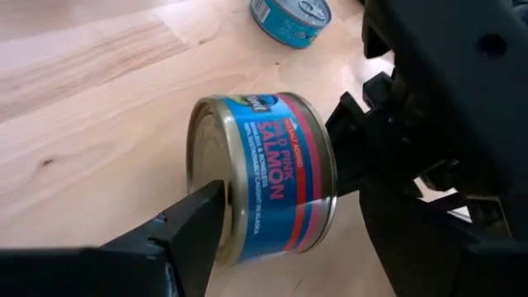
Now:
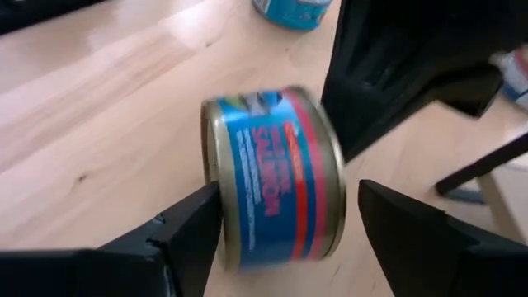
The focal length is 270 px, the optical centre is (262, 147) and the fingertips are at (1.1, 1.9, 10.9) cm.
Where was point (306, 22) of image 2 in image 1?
[299, 40]
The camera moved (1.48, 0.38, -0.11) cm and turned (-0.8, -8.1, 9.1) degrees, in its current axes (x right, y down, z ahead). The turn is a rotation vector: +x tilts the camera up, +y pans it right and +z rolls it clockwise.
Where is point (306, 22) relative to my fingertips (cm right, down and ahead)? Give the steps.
Match in image 1: (299, 40)
Lens distortion: small
Without the rotation = (299, 40) rotated by (0.8, 8.1, -9.1) degrees = (321, 25)
Parallax in x = 321 - 306 = 15 px
Pixels from centre = 321 - 262 = 59 px
Depth = (focal length · move right - pixels from centre · move ahead) / parallax = (270 · 1.48 - 59 · (-0.11)) / 15 = (399.6 - (-6.49)) / 15 = 406.09 / 15 = 27.1 cm
Right of the camera = (x - centre x) · depth / focal length = (306 - 262) · 27.1 / 270 = 4.4 cm
Down from the camera = (y - centre y) · depth / focal length = (22 - 147) · 27.1 / 270 = -12.5 cm
Offset = (right, down, depth) - fingertips = (4.4, -12.5, 27.1) - (1.1, 1.9, 10.9) = (3.3, -14.4, 16.2) cm
If I closed now, would that point be between the fingertips? no
